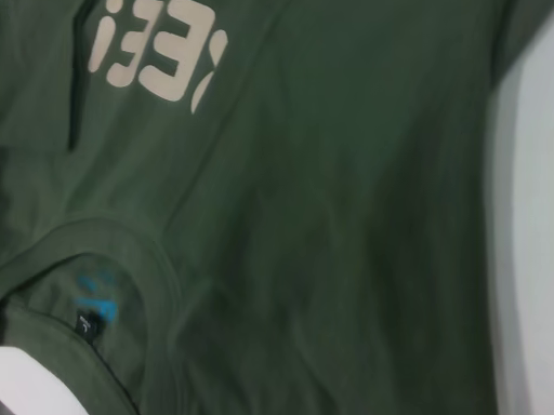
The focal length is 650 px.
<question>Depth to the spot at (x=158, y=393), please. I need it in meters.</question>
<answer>0.321m</answer>
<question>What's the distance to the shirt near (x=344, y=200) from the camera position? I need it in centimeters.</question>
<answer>27.2cm</answer>
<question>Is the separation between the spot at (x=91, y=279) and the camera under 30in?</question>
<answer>yes</answer>
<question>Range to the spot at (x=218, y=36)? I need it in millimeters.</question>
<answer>340mm</answer>
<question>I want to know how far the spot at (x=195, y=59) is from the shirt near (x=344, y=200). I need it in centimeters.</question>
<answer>12.9cm</answer>
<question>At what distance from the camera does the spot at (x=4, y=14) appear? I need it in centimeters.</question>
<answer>45.1cm</answer>
